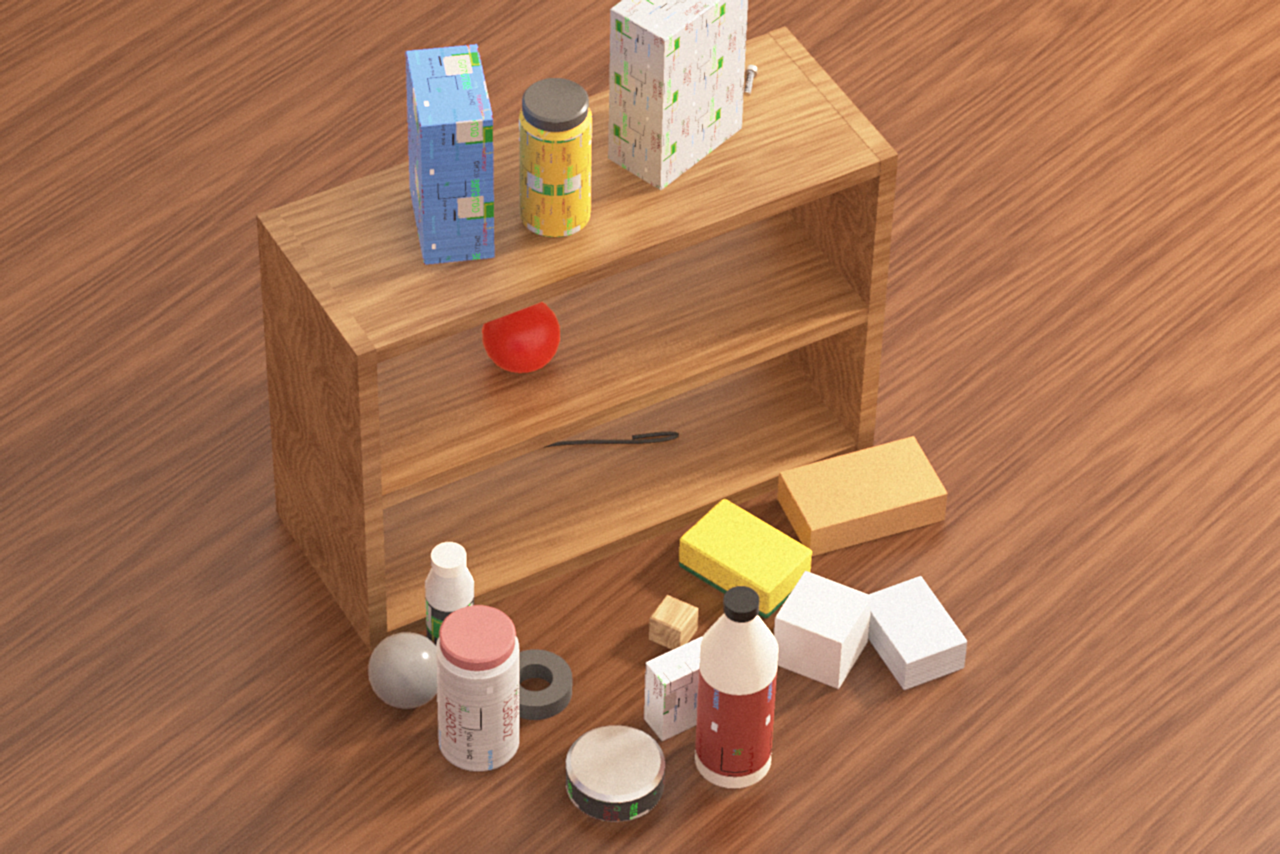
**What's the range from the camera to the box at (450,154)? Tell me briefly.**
Around 337 cm.

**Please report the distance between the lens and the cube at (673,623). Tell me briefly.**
Approximately 364 cm.

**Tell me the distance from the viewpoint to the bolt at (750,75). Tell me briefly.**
The depth is 362 cm.

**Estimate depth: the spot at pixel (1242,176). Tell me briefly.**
Roughly 410 cm from the viewpoint.

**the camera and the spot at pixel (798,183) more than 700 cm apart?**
no

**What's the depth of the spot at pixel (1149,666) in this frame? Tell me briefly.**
I'd say 365 cm.

